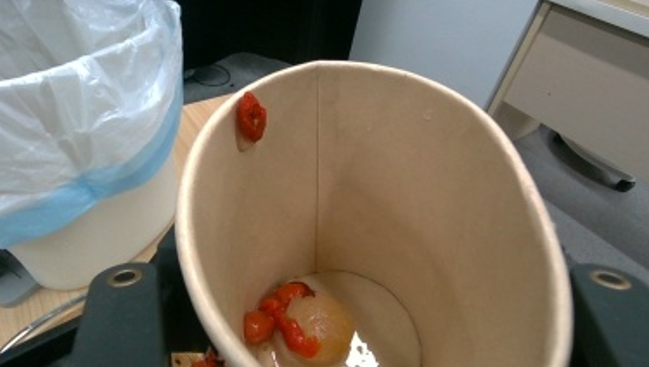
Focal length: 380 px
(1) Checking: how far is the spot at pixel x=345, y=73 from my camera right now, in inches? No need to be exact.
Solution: The distance between the lens and the spot at pixel x=345, y=73 is 4 in.
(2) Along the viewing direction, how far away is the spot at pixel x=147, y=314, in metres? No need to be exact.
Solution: The distance from the camera to the spot at pixel x=147, y=314 is 0.06 m.
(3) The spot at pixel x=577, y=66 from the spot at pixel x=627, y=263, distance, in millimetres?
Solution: Measured point to point, the spot at pixel x=577, y=66 and the spot at pixel x=627, y=263 are 698 mm apart.
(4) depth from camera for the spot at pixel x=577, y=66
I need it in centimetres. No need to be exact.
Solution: The distance between the lens and the spot at pixel x=577, y=66 is 118 cm.
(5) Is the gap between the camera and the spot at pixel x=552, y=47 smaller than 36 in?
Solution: nope
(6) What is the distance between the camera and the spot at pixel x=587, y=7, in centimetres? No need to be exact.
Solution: The distance from the camera to the spot at pixel x=587, y=7 is 110 cm.
